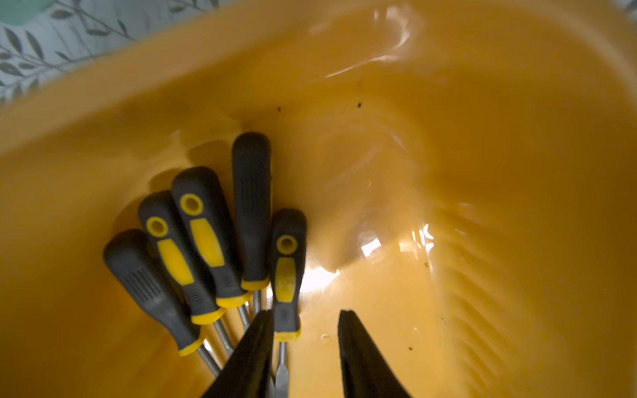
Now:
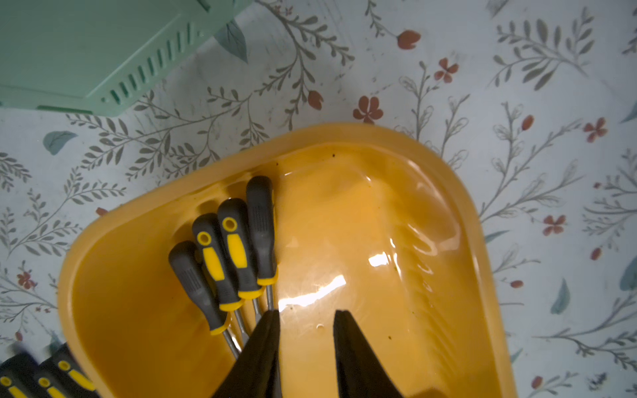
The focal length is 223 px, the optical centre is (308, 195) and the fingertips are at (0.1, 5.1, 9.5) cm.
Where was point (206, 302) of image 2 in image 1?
[169, 313]
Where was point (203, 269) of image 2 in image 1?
[161, 267]
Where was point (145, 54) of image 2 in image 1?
out of view
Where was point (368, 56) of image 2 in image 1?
out of view
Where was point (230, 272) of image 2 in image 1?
[202, 272]
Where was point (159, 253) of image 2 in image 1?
[89, 246]
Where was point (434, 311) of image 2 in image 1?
[476, 318]
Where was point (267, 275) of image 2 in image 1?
[256, 276]
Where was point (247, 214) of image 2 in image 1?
[225, 189]
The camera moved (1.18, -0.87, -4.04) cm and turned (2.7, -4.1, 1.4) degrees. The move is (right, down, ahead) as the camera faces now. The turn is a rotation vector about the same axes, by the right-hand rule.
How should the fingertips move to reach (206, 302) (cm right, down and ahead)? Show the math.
Same point in image 1: (169, 313)
Lens distortion: small
Without the rotation = (169, 313) rotated by (-2.7, 4.1, -1.4) degrees = (190, 325)
Shift in y = 325 − 302 = 23 px
Pixels from centre = 325 − 195 = 130 px
Depth = (focal length × move down − pixels from centre × move ahead) ÷ shift = (223 × (-0.87) − 130 × (-4.04)) ÷ 23 = (-194.01 − (-525.2)) ÷ 23 = 331.19 ÷ 23 = 14.4 cm
Right of the camera ≈ -6.6 cm
Down from the camera ≈ 6.5 cm
Offset = (right, down, depth) − fingertips = (-6.6, 6.5, 14.4) − (0.1, 5.1, 9.5) = (-6.7, 1.4, 4.9) cm
Between the fingers? no
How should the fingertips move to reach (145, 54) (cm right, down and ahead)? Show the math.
Same point in image 1: out of view, so can't triangulate
Estimated depth ≈ 10.6 cm
Right of the camera ≈ -7.8 cm
Down from the camera ≈ -6.2 cm
Offset = (right, down, depth) − fingertips = (-7.8, -6.2, 10.6) − (0.1, 5.1, 9.5) = (-7.9, -11.3, 1.1) cm
Between the fingers? no
